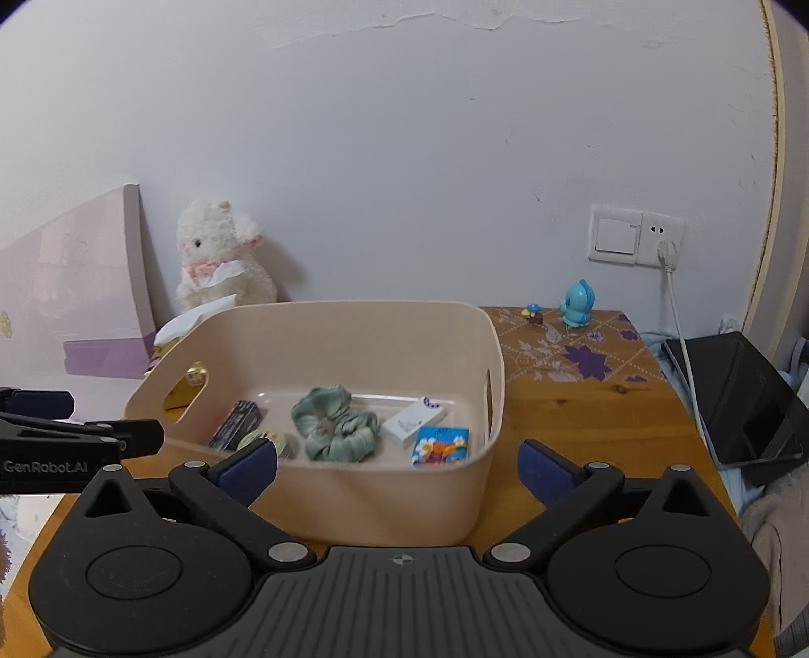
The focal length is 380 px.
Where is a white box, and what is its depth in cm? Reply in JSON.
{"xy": [412, 420], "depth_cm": 37.9}
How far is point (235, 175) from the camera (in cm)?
53.1
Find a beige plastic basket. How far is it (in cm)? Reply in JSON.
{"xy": [385, 501], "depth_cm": 21.8}
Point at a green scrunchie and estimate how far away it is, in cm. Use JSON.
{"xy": [334, 423], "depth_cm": 36.6}
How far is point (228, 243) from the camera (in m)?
0.498
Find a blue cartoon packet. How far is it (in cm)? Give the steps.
Location: (441, 446)
Opposite edges: (413, 445), (468, 445)
Apparent span = 468 − 413 = 55 px
True span ≈ 5.0 cm
Distance from the camera = focal length × true span / apparent span = 380 × 5.0 / 55 = 34.5 cm
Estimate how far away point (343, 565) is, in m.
0.054
